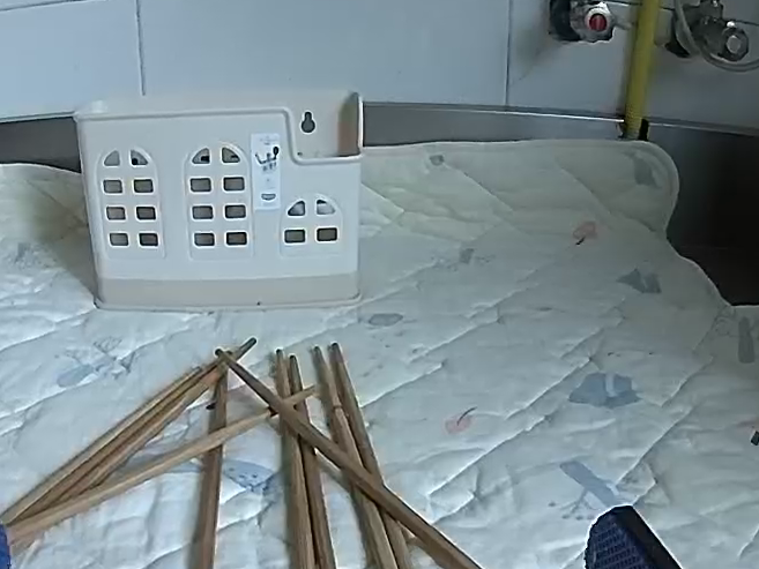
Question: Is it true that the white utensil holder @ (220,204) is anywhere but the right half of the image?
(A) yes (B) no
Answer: A

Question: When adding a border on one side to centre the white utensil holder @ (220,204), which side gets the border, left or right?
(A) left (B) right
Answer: A

